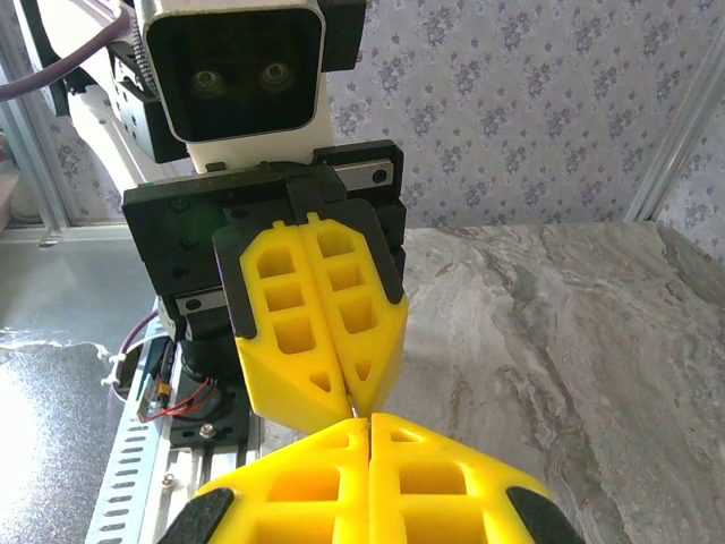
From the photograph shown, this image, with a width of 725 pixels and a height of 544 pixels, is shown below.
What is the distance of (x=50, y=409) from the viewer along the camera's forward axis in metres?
0.418

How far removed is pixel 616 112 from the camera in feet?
2.407

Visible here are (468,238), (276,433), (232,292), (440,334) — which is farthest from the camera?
(468,238)

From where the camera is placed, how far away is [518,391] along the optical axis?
18.71 inches

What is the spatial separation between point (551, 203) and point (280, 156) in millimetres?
761

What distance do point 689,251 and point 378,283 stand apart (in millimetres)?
812

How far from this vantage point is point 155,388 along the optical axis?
0.442 metres

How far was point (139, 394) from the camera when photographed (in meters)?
0.441

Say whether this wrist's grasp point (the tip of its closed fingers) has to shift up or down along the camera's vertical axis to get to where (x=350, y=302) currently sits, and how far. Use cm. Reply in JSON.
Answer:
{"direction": "up", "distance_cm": 2.7}

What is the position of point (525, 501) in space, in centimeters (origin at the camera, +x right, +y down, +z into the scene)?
(2.2, 3.1, 6.0)

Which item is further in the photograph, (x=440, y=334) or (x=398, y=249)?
(x=440, y=334)

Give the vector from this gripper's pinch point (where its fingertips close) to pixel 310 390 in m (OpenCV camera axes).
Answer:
(-0.015, -0.005, 0.020)

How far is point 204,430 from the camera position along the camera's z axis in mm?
404

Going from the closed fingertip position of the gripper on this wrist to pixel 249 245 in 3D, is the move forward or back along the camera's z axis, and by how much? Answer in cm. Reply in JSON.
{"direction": "forward", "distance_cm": 4.1}

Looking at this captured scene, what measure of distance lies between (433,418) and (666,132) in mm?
693

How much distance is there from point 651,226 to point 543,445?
1.861 ft

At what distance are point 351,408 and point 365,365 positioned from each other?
12 millimetres

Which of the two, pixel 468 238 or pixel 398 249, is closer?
pixel 398 249

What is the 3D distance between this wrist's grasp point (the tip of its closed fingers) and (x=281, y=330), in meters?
0.043

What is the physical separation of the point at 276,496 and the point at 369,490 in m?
0.016

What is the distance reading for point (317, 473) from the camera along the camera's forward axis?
2.84 inches

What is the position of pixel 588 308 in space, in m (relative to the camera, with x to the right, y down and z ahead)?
(0.304, 0.049, 0.596)

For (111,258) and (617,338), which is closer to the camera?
(617,338)

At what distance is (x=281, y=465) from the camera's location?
0.072m

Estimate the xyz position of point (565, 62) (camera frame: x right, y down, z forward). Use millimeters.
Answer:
(307, -319, 667)

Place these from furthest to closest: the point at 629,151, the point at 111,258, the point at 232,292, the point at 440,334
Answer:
1. the point at 629,151
2. the point at 111,258
3. the point at 440,334
4. the point at 232,292

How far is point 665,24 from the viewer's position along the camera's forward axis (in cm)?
65.9
